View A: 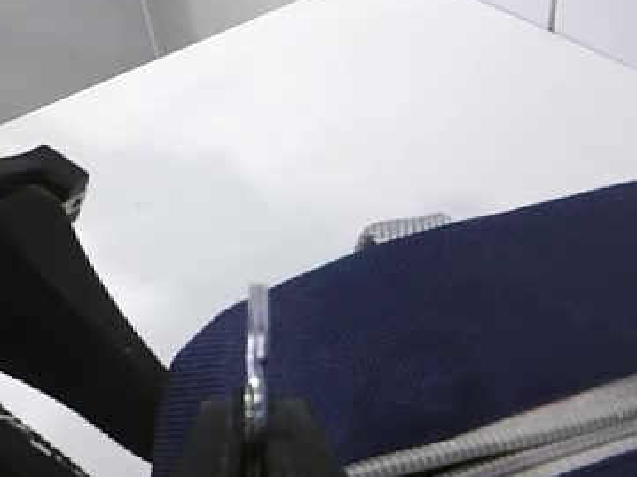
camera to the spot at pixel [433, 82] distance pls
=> 70.2 centimeters or so.
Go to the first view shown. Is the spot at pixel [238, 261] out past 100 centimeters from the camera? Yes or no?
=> no
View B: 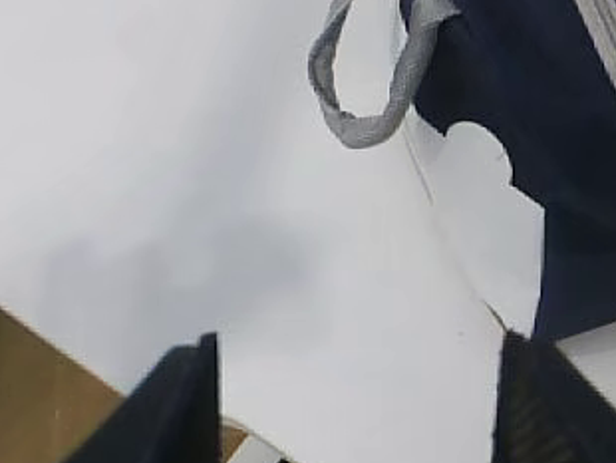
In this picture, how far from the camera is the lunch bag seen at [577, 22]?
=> Depth: 39.2 centimeters.
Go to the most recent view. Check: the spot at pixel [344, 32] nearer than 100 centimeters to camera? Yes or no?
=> yes
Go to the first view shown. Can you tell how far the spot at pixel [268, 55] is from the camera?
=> The spot at pixel [268, 55] sits about 76.0 centimeters away.
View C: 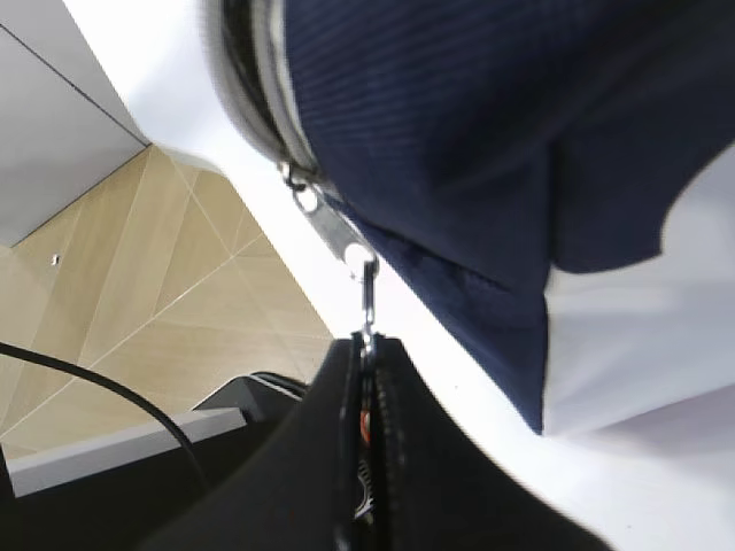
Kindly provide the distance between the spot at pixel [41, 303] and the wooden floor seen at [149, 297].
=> Straight line: 28.3 centimeters.
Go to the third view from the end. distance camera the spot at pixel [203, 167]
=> 64.0 centimeters, roughly.
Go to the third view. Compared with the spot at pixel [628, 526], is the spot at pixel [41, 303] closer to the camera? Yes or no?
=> no
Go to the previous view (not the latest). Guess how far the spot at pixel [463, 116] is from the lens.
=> Depth: 44.9 centimeters.
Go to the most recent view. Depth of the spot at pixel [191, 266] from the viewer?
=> Looks like 117.5 centimeters.
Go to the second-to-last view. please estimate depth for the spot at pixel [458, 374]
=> The camera is 54.1 centimeters from the spot at pixel [458, 374].
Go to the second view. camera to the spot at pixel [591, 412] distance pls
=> It's about 9.7 centimeters away.
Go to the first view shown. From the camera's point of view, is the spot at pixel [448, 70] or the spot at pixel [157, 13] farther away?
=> The spot at pixel [157, 13] sits farther back.
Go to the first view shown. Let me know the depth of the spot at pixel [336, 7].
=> Somewhere near 81.6 centimeters.
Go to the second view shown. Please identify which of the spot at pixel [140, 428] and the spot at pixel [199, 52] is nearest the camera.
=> It's the spot at pixel [140, 428].
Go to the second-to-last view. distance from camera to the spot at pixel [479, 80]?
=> Roughly 40.3 centimeters.
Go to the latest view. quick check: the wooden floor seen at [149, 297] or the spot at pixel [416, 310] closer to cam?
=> It looks like the spot at pixel [416, 310] is nearer.
